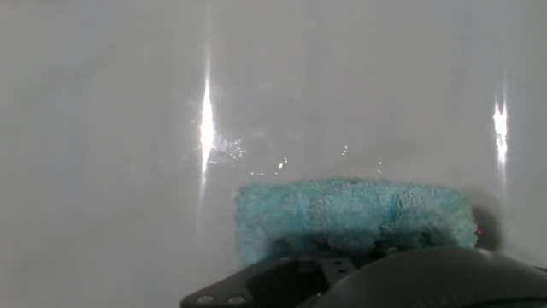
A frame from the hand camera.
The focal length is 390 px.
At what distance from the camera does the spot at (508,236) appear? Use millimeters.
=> 234 millimeters.
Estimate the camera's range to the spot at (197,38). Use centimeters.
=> The camera is 23.2 centimeters from the spot at (197,38).
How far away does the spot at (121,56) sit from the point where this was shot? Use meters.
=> Around 0.228 meters.
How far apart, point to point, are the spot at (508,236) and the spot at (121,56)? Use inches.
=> Estimated: 10.0 inches.
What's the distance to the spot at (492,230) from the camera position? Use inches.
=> Its depth is about 9.2 inches.
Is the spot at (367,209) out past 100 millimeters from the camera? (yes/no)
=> Yes.
